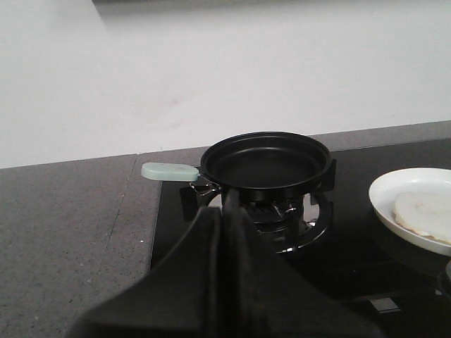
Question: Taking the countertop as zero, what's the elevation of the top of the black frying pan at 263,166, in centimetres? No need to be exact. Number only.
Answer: 15

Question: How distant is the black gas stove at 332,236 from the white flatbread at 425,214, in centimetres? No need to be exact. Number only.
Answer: 11

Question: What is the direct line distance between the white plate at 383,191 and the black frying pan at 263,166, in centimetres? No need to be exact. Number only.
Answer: 17

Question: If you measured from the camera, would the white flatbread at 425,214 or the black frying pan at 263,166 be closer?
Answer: white flatbread

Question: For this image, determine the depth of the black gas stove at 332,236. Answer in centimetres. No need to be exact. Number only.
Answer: 42

